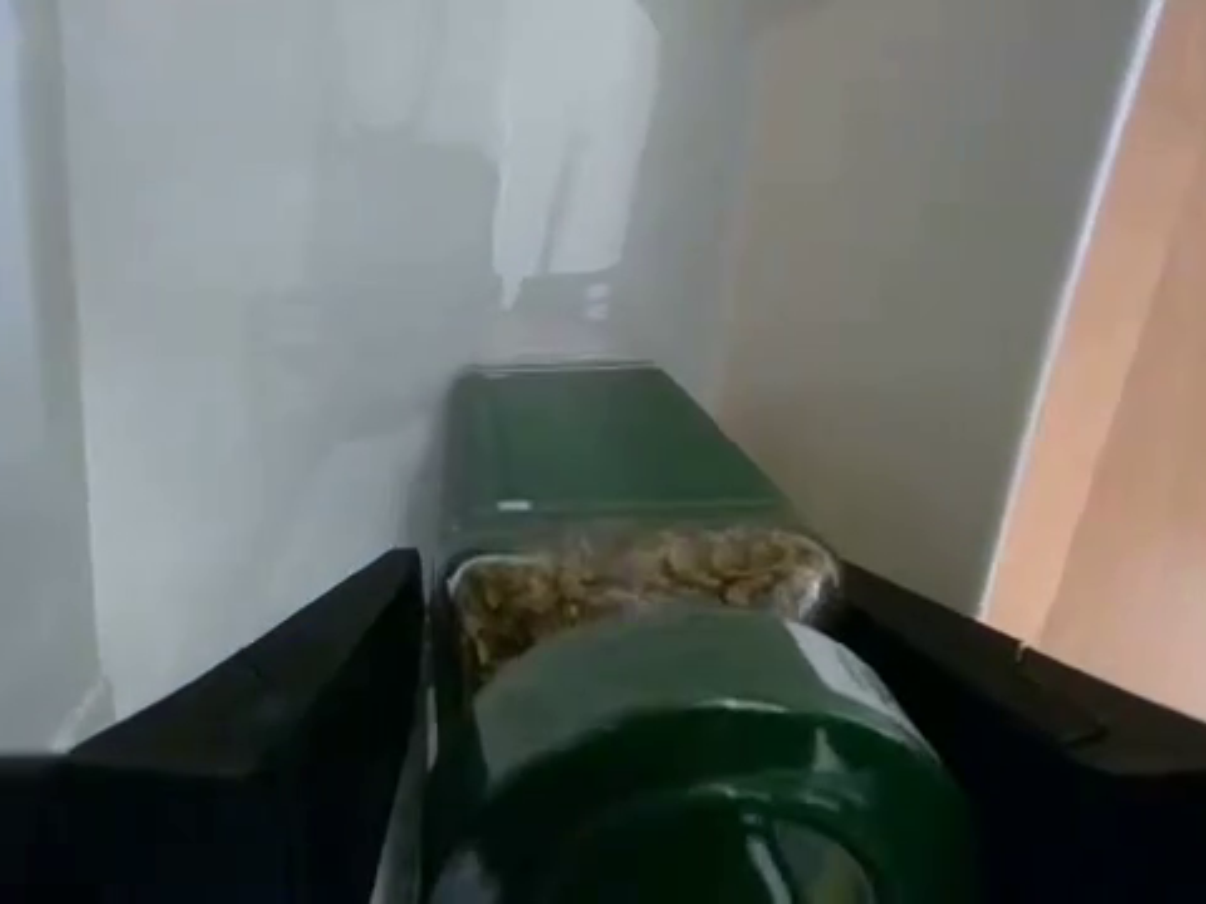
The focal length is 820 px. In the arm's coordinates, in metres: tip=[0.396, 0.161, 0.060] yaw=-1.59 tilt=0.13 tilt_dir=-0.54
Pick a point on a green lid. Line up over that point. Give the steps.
Green lid: pixel (692, 752)
Spot straight below the gripper: (597, 589)
Gap right in the image ≈ -0.001 m
Gap up in the image ≈ 0.008 m (measured in the arm's xy plane; from this camera angle, the point appears below the landing spot)
Image right, in the arm's axes = (cos(yaw), sin(yaw)) = (cos(-1.59), sin(-1.59)) = (-0.019, -1.000)
Image up, in the arm's axes = (-sin(yaw), cos(yaw)) = (1.000, -0.019)
Move = gap right * image right + gap up * image up = -0.001 * (-0.019, -1.000) + 0.008 * (1.000, -0.019) = (0.008, 0.001) m
Target = tip + move = (0.396, 0.161) + (0.008, 0.001) = (0.404, 0.162) m
Length of the move = sqrt(0.008^2 + 0.001^2) = 0.008 m
Lined up before moving (within 0.02 m)? 0.008 < 0.02, so yes
